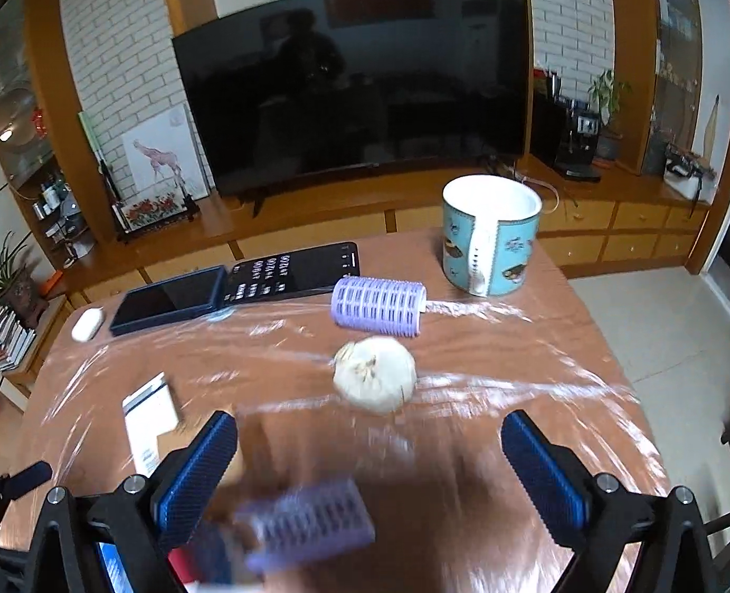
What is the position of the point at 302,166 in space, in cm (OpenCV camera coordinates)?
(-23.3, -48.6, 113.0)

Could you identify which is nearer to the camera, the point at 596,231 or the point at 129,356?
the point at 129,356

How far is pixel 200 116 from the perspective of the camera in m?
0.92

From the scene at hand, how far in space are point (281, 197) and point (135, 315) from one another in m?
1.01

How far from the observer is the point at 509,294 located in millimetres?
272

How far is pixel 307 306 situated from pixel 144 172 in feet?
5.33

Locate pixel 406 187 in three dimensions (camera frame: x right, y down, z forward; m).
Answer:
(0.149, -0.403, 1.144)

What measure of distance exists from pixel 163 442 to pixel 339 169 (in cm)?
115.7

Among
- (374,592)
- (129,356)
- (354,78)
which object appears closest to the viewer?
(374,592)

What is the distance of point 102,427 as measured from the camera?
219 millimetres

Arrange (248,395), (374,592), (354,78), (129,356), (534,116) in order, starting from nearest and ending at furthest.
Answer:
1. (374,592)
2. (248,395)
3. (129,356)
4. (354,78)
5. (534,116)

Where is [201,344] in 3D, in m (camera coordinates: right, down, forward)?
(-0.155, 0.042, 0.279)

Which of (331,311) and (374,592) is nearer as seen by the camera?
(374,592)

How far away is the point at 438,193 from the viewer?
3.572 ft

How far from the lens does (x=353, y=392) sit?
20.2cm

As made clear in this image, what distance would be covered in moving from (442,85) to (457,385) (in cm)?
111.2

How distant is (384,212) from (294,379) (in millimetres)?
950

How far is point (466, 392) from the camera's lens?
21.1cm

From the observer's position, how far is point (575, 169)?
112.3 centimetres

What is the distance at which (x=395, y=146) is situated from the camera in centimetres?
111.0

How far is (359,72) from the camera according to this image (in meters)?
0.91

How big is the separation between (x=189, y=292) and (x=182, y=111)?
4.613 ft

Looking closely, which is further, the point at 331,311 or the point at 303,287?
the point at 303,287
